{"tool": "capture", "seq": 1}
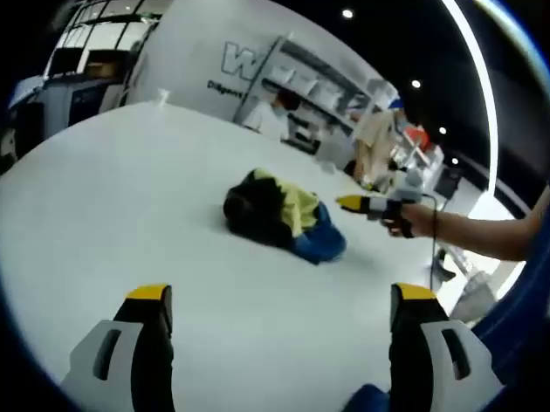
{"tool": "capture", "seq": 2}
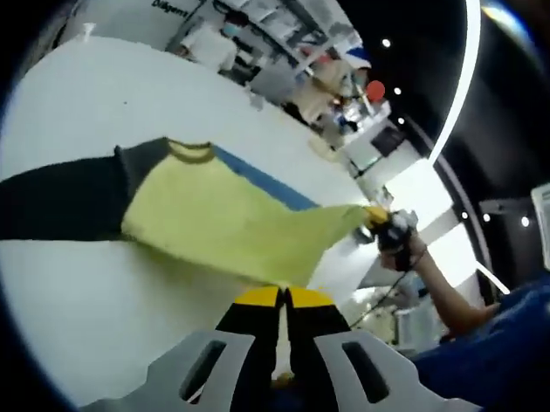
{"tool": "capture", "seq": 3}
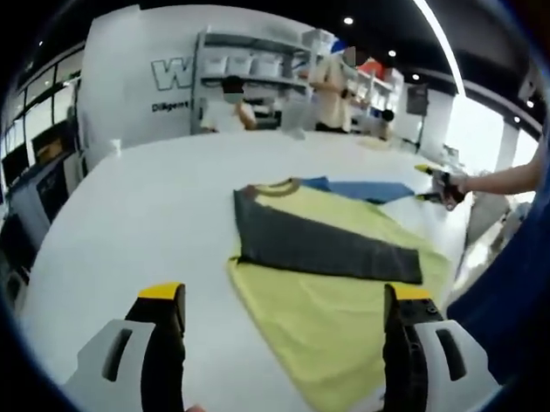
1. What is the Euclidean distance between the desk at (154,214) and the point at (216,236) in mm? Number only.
156
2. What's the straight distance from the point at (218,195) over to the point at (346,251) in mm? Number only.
289
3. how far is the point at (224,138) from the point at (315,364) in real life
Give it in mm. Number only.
966
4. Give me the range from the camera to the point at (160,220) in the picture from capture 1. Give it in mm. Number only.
216
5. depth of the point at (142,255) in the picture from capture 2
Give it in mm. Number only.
191
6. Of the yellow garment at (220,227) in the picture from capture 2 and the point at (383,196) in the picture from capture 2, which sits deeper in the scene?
point at (383,196) in the picture from capture 2
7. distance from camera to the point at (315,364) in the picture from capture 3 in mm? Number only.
138
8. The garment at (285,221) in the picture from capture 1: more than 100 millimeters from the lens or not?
Yes
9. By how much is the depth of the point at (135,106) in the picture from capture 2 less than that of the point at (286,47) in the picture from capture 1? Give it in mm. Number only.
1491
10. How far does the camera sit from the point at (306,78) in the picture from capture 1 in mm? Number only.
1861
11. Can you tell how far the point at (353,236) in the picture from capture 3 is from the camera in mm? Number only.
318
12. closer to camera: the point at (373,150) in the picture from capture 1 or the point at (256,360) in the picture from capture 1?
point at (256,360) in the picture from capture 1
